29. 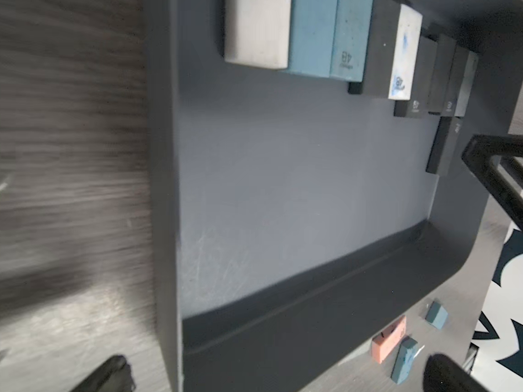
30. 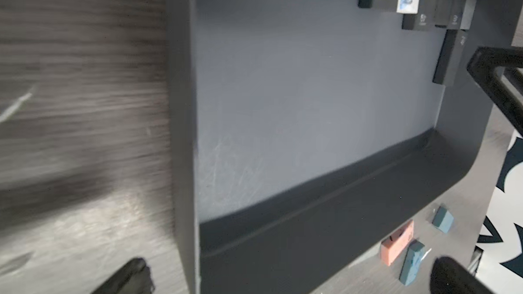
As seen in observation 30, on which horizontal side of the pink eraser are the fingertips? left
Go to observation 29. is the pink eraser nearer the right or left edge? right
